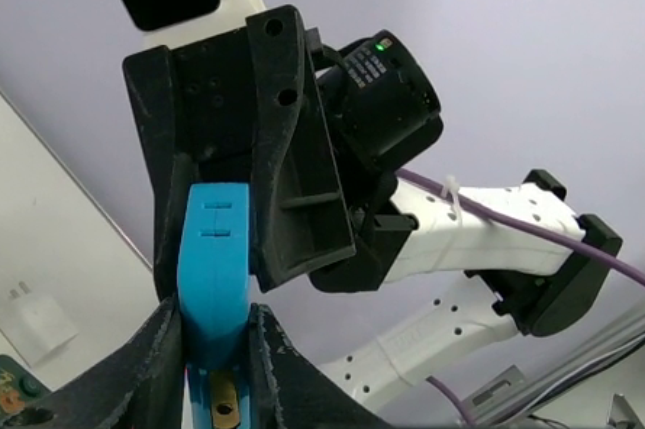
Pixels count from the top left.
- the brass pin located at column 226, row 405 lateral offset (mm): right 2
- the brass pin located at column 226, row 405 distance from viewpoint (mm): 146
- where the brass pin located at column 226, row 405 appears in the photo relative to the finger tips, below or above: below
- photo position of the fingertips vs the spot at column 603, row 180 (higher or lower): lower
